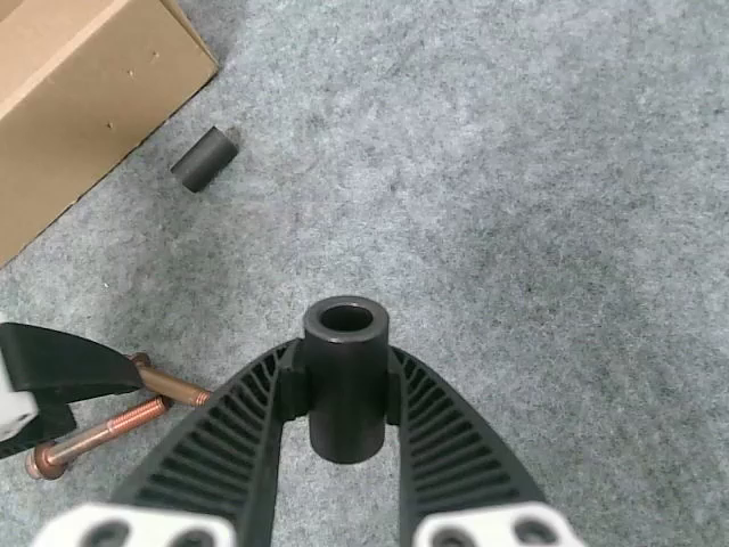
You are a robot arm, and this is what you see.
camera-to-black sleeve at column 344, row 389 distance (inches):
4.5
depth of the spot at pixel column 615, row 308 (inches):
8.5
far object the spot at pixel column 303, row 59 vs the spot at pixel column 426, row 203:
spot at pixel column 303, row 59
